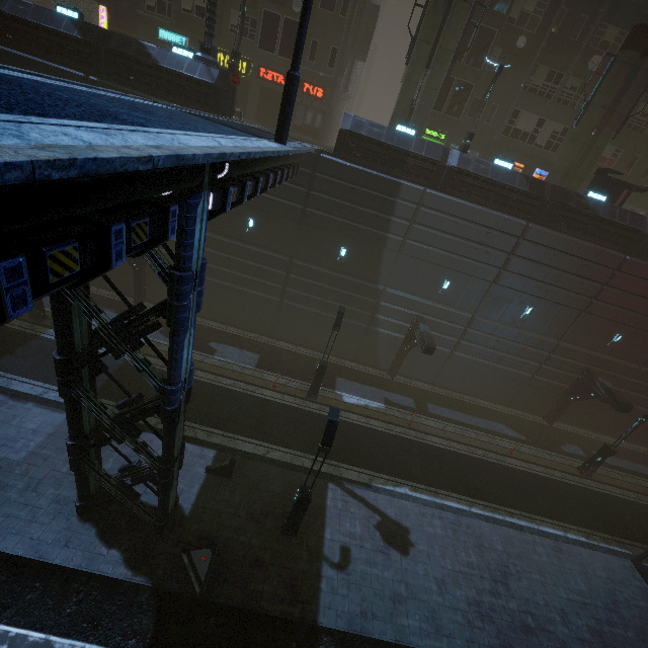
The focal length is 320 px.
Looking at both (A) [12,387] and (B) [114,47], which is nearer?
(A) [12,387]

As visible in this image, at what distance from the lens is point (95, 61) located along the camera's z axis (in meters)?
16.1

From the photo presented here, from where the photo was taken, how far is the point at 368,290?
20219mm

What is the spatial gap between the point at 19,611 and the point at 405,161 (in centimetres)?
2282

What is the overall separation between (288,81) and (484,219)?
505 inches

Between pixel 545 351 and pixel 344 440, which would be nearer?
pixel 344 440

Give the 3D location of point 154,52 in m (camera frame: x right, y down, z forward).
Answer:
(-8.40, -13.46, 16.05)

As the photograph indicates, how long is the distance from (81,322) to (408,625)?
44.5 ft

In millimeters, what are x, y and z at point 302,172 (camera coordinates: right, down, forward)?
(-1164, -8095, 17328)

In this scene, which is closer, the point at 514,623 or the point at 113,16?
the point at 514,623

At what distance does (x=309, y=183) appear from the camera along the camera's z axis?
17.6m

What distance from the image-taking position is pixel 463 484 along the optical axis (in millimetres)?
16484

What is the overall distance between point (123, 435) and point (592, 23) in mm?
35550

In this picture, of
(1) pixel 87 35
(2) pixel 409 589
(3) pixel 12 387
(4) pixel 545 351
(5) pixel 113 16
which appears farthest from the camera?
(5) pixel 113 16

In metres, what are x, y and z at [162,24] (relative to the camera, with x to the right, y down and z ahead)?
(-11.85, -21.95, 23.77)

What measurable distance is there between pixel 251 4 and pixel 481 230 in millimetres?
22700

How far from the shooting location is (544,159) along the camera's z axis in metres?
25.4

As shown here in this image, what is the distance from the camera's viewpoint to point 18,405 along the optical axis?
13.3 meters

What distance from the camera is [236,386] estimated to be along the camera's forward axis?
58.2 feet

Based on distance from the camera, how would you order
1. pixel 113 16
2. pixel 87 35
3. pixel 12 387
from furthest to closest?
pixel 113 16, pixel 87 35, pixel 12 387

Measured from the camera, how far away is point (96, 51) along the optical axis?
52.1ft

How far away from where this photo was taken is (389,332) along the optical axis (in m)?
21.6

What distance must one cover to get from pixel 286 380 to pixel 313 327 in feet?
14.5
